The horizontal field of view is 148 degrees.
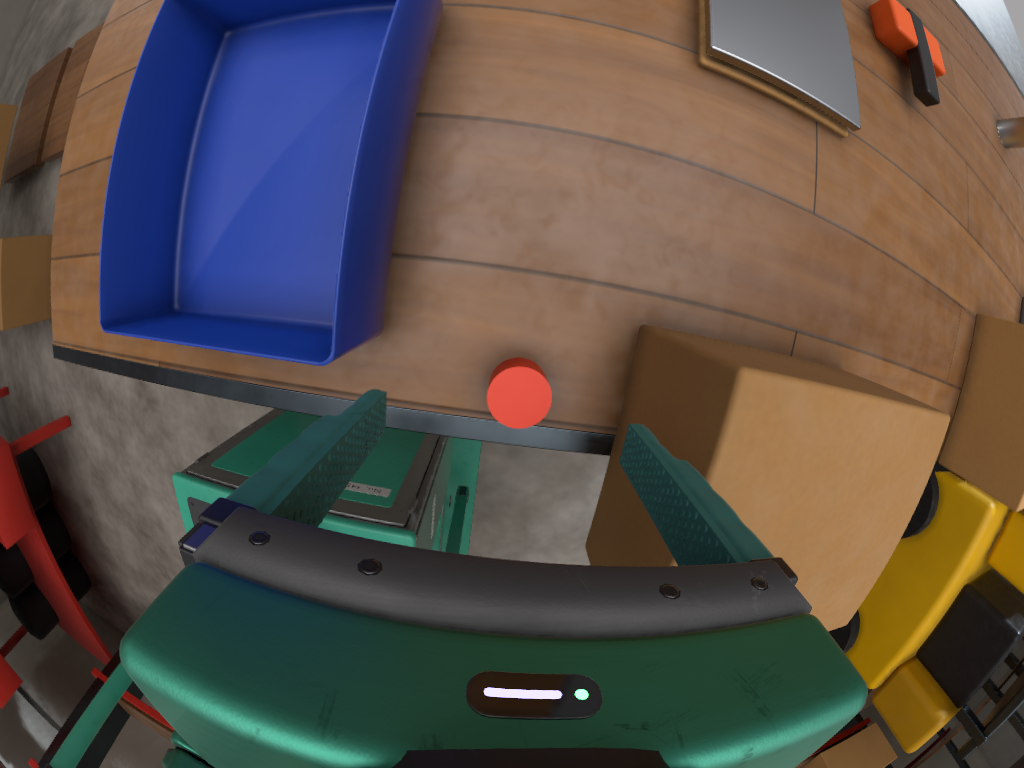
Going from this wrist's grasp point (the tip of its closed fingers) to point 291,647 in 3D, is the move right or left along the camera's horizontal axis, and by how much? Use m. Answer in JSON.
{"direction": "left", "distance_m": 0.029}

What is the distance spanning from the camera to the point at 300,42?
266 mm

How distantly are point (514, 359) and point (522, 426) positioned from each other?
62 millimetres

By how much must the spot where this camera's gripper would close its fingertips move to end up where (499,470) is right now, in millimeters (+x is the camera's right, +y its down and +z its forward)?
(-38, 262, 1082)

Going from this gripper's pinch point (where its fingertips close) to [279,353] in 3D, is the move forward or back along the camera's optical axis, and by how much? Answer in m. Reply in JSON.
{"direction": "forward", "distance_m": 0.043}

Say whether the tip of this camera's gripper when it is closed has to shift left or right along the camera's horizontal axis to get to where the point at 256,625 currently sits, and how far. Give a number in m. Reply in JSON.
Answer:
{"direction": "left", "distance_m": 0.036}

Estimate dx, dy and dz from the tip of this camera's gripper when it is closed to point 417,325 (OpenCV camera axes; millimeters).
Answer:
(-85, -78, 153)

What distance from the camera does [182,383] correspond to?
36.8 cm

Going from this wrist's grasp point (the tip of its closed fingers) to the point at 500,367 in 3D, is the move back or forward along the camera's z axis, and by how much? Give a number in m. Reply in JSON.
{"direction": "forward", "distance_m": 0.147}

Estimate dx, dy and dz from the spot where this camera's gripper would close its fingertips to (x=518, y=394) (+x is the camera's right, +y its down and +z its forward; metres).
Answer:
(0.008, -0.015, 0.134)

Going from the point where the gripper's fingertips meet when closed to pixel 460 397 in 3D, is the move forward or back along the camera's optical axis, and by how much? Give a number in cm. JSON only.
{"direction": "forward", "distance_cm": 17.3}

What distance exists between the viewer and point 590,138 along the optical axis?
31.5 centimetres

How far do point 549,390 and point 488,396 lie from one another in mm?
53

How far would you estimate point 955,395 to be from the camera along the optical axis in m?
0.401

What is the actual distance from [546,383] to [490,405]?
0.052m

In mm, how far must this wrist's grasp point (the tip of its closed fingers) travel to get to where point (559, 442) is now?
197

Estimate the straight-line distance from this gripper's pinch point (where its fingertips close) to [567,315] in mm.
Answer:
185

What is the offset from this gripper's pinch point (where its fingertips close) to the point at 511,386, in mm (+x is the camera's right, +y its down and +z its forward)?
(2, -22, 132)

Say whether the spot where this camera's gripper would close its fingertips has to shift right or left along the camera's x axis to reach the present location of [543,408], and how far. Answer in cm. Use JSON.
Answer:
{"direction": "right", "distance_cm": 3.0}

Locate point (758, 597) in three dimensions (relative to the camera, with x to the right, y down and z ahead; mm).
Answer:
(53, 46, 65)
